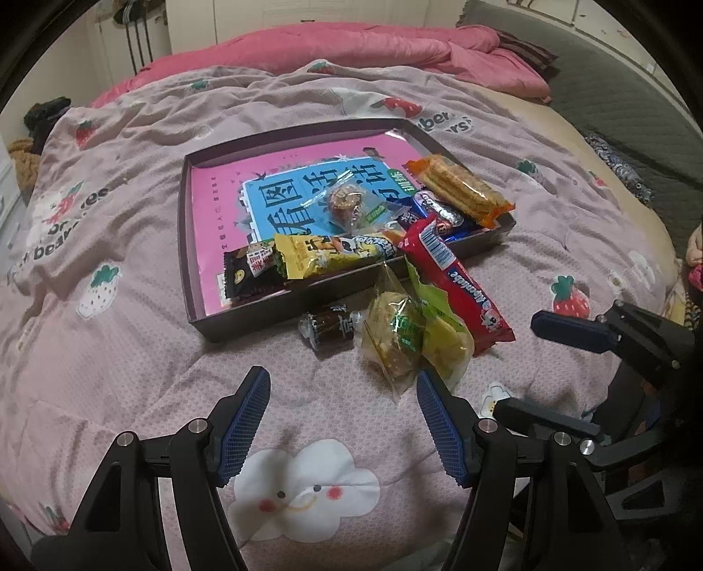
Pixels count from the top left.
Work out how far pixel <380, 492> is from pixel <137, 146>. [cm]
50.6 centimetres
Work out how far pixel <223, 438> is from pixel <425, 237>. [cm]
16.1 centimetres
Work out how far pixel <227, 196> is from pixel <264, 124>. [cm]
16.3 centimetres
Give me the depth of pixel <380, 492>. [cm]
14.1 centimetres
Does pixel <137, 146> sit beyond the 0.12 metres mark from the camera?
yes
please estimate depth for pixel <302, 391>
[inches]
6.7 inches
